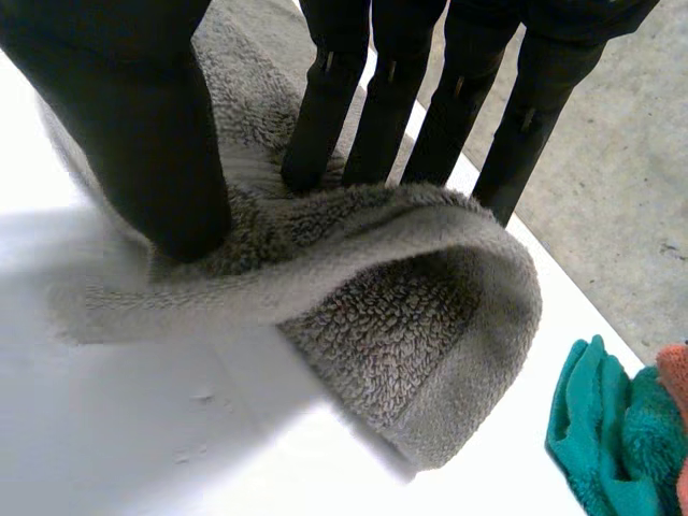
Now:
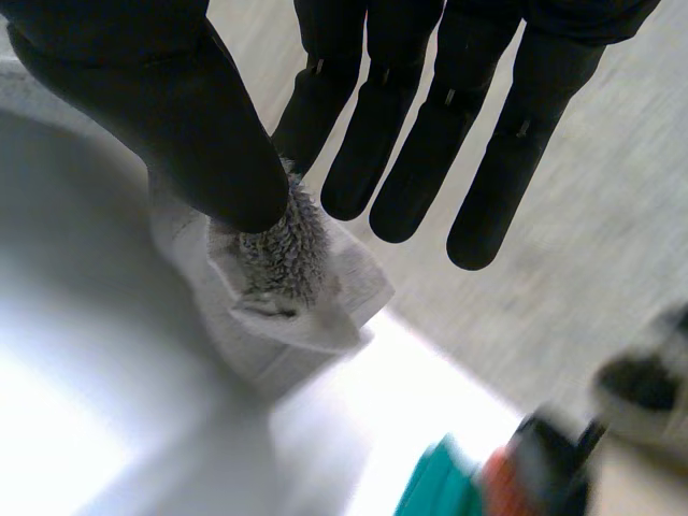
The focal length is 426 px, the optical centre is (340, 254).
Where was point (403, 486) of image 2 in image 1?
[566, 354]
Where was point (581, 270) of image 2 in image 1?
out of view
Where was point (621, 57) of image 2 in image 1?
out of view
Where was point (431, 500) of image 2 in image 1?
[597, 368]
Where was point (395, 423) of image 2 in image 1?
[552, 311]
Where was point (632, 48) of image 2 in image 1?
out of view
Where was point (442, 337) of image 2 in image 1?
[582, 264]
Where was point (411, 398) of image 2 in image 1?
[559, 300]
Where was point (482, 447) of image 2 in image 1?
hidden
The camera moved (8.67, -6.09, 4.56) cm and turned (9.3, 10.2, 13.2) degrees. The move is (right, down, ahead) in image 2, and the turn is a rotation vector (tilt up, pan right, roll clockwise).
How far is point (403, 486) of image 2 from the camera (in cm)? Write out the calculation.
In image 1: (566, 354)
Lens distortion: small
Corrected for the turn = (566, 354) rotated by (-9.3, -10.2, -13.2) degrees = (507, 374)
Shift in y = 374 - 486 = -112 px
Pixels from centre = 374 - 254 = 120 px
Depth = (focal length * move down - pixels from centre * move ahead) / shift = (426 * (-6.09) - 120 * 4.56) / (-112) = (-2594.34 - 547.2) / (-112) = -3141.54 / (-112) = 28.0 cm
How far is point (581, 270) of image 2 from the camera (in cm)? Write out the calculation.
In image 1: out of view, so can't triangulate
Depth by eye: about 47.1 cm
